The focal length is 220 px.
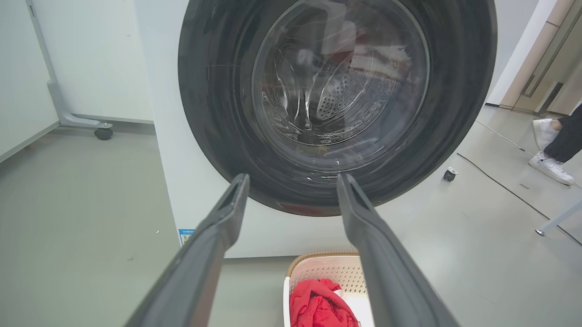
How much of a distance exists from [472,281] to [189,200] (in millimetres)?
864

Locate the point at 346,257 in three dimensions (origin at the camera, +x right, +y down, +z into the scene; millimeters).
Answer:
(120, 186, 492)

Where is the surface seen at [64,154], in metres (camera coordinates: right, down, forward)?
(-0.999, -0.087, 0.921)

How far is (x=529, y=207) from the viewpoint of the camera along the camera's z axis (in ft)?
3.67

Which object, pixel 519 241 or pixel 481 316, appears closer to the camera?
pixel 481 316

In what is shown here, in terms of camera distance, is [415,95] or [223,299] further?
[223,299]

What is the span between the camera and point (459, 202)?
1.03 m

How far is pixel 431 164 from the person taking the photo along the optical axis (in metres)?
0.43

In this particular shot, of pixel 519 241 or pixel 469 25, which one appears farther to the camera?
pixel 519 241

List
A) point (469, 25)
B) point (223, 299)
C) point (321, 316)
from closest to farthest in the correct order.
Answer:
point (469, 25)
point (321, 316)
point (223, 299)

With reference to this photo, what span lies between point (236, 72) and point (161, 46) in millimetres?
103

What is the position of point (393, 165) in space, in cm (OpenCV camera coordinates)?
(20.2, -1.7, 44.2)

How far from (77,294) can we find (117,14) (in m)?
1.04

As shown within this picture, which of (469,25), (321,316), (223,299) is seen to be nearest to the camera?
(469,25)

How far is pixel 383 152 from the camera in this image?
0.44 meters

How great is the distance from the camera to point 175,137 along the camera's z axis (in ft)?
1.22

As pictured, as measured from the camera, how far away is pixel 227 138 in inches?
14.77

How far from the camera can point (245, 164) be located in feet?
1.34

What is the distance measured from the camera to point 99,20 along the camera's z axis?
0.87 meters

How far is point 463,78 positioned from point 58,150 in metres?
1.44

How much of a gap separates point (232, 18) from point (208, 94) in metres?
0.11

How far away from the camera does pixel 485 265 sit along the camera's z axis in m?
0.74

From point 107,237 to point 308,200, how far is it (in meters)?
0.62
